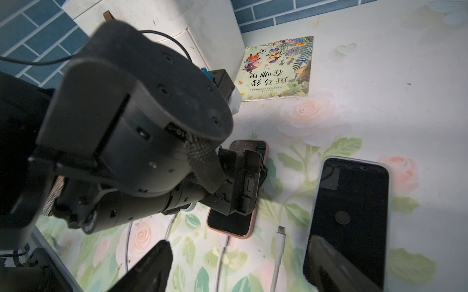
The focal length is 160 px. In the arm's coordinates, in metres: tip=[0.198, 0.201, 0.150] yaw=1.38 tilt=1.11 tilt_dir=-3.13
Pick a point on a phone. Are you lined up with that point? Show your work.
Phone: pixel (350, 218)
Spot straight below the gripper: (279, 259)
Offset right in the image ≈ 0.087 m
Offset up in the image ≈ 0.037 m
Image right, in the arm's axes = (cos(yaw), sin(yaw)) = (cos(1.38), sin(1.38)) = (0.190, 0.982)
Image up, in the arm's axes = (-sin(yaw), cos(yaw)) = (-0.982, 0.190)
Move = offset right × image right + offset up × image up = 0.087 × (0.190, 0.982) + 0.037 × (-0.982, 0.190) = (-0.020, 0.092) m
New position = tip + move = (0.198, 0.201) + (-0.020, 0.092) = (0.178, 0.293) m
Distance to move = √((-0.020)² + 0.092²) = 0.094 m
Lined up (within 0.02 m)? 0.094 ≥ 0.02, so no
